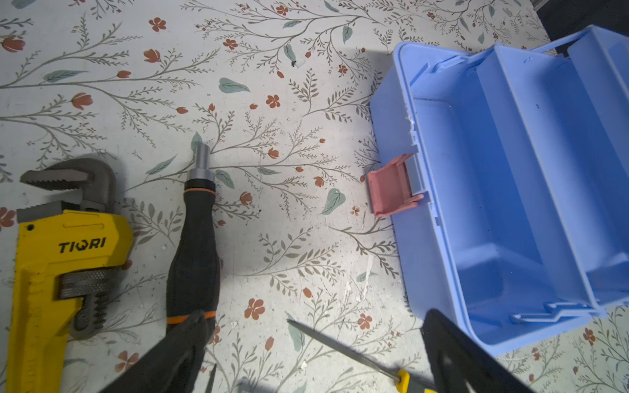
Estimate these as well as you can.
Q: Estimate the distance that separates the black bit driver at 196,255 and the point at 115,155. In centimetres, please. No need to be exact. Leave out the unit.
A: 12
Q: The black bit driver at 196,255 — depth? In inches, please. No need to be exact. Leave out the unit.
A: 6
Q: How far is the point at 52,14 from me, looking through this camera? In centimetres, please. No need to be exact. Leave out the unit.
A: 21
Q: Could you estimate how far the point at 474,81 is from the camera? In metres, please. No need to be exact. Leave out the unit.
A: 0.27
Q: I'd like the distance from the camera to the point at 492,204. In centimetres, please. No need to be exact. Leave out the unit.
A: 28
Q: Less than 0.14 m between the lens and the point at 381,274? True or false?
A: False
